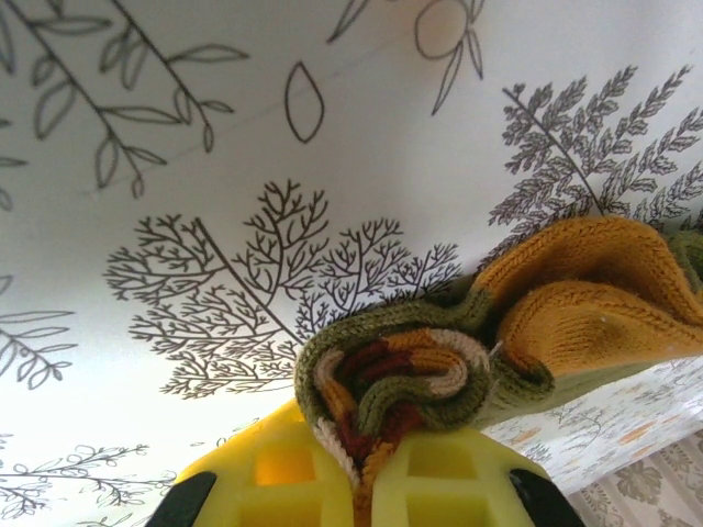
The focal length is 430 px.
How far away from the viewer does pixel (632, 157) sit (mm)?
Pixel (632, 157) appears at a camera distance of 78 millimetres.
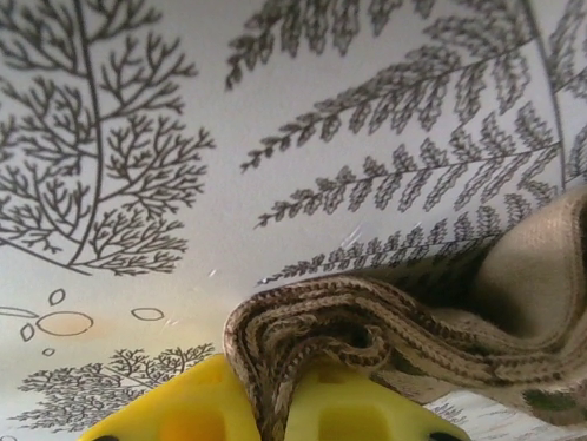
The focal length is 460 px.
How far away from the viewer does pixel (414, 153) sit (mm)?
Pixel (414, 153) appears at a camera distance of 63 millimetres.
